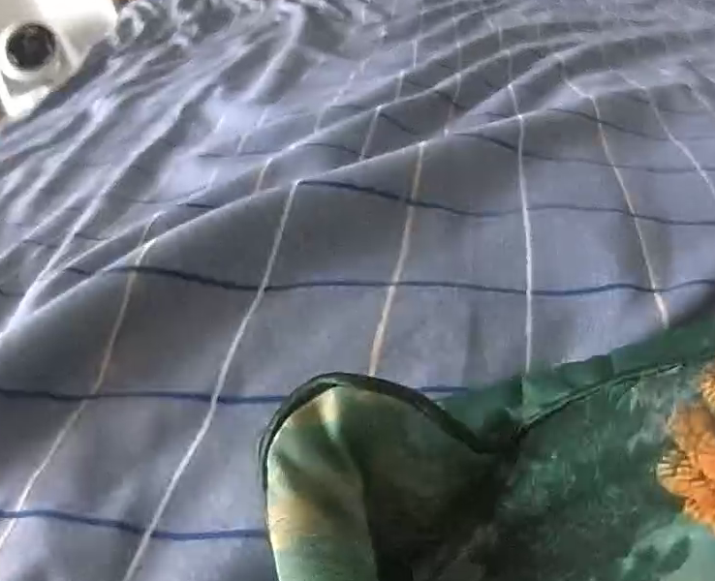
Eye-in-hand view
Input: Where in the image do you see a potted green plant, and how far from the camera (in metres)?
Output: I can't tell, because I don't see any potted green plant.
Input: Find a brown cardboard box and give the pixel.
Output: I can't see the brown cardboard box here.
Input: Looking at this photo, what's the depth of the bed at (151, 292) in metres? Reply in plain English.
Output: The camera sees the bed at (151, 292) at a depth of 0.204 m.
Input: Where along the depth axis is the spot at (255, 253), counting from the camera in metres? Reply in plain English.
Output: The spot at (255, 253) has a depth from the camera of 0.217 m.
